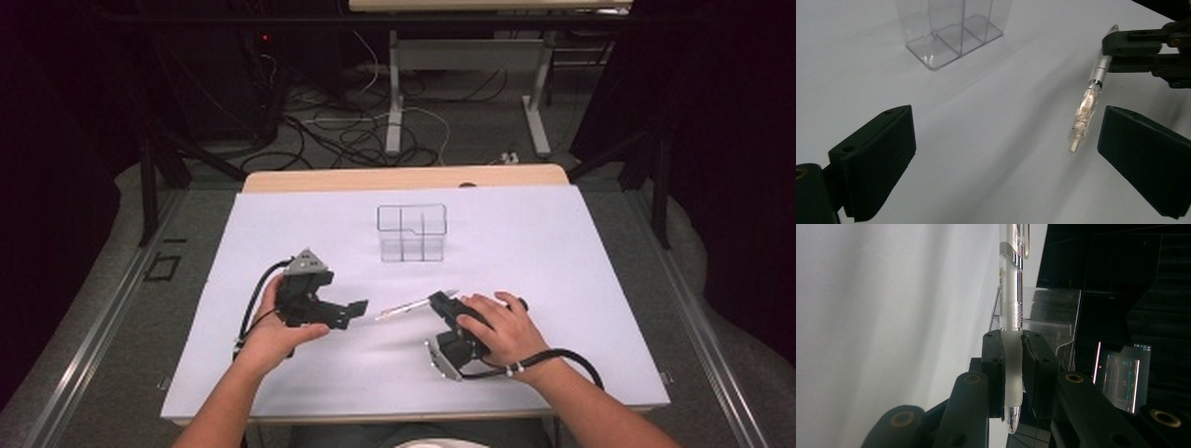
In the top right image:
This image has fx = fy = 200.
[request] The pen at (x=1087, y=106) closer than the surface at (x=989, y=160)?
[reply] yes
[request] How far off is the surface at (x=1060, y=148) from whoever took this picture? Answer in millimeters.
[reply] 204 millimeters
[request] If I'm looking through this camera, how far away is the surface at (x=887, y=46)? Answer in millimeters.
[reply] 244 millimeters
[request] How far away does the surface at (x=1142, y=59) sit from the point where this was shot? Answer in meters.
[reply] 0.177 meters
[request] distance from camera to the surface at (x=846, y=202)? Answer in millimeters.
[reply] 60 millimeters
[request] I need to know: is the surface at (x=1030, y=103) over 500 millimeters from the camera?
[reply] no
